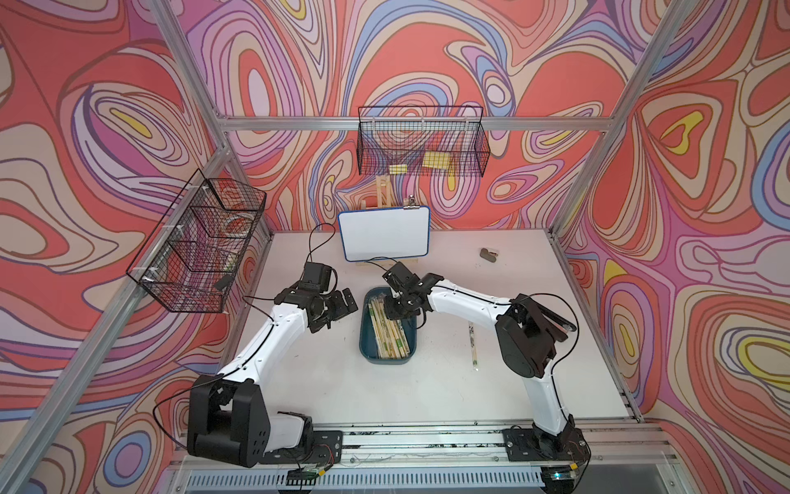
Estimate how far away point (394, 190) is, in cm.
112.9
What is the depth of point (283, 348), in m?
0.520
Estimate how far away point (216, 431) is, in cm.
42.5
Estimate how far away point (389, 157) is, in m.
1.022
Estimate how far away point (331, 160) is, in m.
1.034
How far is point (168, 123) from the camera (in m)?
0.738
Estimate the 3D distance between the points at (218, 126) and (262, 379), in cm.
79.6
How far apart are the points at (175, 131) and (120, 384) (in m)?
0.597
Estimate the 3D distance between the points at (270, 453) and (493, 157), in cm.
107.9
